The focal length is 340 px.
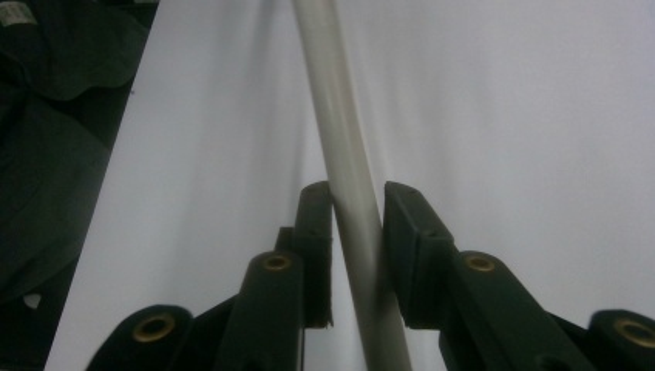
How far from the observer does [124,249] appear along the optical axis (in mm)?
198

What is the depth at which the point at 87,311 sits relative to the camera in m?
0.187

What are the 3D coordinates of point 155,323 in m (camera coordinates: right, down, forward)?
(-0.032, 0.026, 0.062)

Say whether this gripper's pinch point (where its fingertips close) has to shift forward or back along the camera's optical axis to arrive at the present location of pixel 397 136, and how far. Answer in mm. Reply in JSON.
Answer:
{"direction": "forward", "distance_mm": 102}

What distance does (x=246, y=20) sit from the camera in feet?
0.813

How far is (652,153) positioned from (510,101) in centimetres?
8.8

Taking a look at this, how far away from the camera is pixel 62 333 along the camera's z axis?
0.183 metres

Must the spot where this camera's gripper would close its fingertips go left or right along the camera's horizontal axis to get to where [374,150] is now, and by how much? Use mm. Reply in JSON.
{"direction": "right", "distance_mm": 21}

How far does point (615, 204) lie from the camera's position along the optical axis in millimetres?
196

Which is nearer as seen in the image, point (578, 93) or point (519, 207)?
point (519, 207)

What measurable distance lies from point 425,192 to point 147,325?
0.560ft

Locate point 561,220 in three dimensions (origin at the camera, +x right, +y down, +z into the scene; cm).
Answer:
(13.7, 2.0, 19.5)

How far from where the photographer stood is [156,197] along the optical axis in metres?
0.207

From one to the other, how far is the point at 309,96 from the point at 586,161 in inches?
7.01

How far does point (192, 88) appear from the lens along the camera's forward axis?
9.10 inches

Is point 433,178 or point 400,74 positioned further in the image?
point 400,74

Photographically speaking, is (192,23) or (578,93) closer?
(578,93)

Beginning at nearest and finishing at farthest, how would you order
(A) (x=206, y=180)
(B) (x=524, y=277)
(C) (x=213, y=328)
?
(C) (x=213, y=328)
(B) (x=524, y=277)
(A) (x=206, y=180)

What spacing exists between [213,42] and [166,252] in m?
0.151

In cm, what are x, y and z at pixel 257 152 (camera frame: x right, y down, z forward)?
(-4.4, -2.1, 21.5)

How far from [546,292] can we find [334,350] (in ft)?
0.391

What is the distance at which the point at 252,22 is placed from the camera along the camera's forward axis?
24.7 centimetres

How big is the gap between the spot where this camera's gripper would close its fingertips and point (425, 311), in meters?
0.043

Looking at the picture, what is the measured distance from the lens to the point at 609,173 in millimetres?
202

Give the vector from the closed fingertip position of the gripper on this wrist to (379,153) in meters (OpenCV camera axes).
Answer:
(0.024, -0.026, 0.099)

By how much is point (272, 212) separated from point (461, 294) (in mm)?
148

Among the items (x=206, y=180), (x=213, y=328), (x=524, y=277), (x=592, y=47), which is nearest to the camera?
(x=213, y=328)
